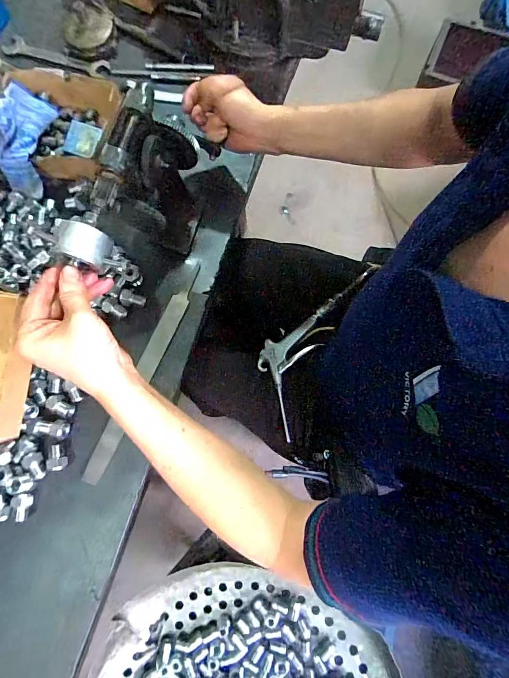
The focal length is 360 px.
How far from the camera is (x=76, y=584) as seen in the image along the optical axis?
1.374 feet

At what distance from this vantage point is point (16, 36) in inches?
23.19

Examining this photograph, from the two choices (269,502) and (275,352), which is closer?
(269,502)

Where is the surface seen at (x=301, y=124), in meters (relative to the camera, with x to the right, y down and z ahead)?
(0.057, -0.260, 0.441)

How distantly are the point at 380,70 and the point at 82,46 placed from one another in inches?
58.98

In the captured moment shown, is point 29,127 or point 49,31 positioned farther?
point 49,31

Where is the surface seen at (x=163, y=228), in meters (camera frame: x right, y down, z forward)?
(-0.122, -0.148, 0.486)

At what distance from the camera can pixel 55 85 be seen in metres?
0.534

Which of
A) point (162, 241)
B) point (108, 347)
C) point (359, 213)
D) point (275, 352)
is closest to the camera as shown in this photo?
point (108, 347)

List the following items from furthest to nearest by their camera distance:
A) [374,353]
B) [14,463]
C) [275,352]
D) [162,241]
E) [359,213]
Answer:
[359,213], [275,352], [374,353], [162,241], [14,463]

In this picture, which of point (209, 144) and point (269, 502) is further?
point (209, 144)

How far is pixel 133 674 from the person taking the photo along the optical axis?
42.8 centimetres

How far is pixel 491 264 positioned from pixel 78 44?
67.2 centimetres

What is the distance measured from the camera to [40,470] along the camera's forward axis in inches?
16.67

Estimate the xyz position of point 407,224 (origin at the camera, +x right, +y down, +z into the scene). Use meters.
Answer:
(0.446, -0.332, 1.059)

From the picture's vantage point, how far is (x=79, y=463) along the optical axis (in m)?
0.439

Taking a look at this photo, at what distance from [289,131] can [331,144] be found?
0.055 m

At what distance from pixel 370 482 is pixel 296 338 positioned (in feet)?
0.789

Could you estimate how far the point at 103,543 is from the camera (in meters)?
0.436

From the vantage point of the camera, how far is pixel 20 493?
41.3 cm

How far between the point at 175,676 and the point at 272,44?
86.6 centimetres

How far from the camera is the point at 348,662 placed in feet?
1.414

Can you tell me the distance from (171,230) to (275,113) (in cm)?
19.2
